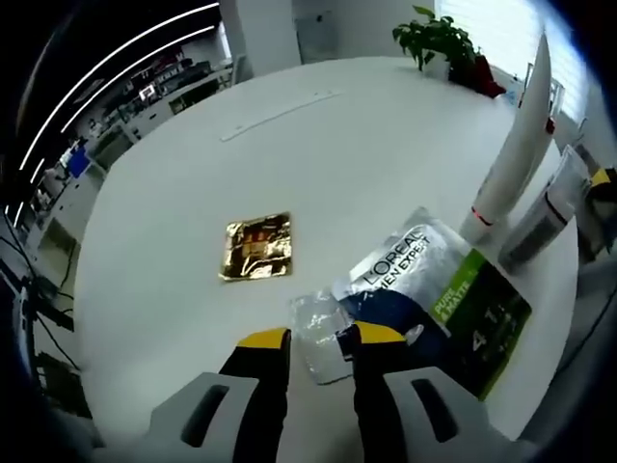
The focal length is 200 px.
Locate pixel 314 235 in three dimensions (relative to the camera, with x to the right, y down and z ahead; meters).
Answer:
(0.002, 0.004, 0.176)

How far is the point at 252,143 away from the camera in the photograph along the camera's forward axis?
0.964 ft

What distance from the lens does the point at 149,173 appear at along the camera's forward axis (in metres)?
0.323

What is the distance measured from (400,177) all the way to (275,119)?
0.864 feet

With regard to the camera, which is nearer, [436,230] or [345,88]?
[436,230]

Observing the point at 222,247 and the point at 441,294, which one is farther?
the point at 222,247

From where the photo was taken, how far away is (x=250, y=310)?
0.144 m

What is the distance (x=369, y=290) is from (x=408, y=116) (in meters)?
0.328

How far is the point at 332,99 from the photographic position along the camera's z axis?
0.374 meters

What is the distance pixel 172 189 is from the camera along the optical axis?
0.853 feet

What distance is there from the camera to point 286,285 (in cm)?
15.3

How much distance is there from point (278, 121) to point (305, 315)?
33.2 cm

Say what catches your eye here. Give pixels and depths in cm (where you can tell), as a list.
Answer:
- potted plant (439, 34)
- white tube (516, 145)
- gold sachet (255, 260): 16.8 cm
- clear sachet (316, 328)

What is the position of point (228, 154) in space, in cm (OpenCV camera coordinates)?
(-13.3, -12.0, 28.5)

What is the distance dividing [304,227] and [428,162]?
0.582ft

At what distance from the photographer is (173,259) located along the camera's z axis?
0.181 metres

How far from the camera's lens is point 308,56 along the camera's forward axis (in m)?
2.357

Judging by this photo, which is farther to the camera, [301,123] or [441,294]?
[301,123]
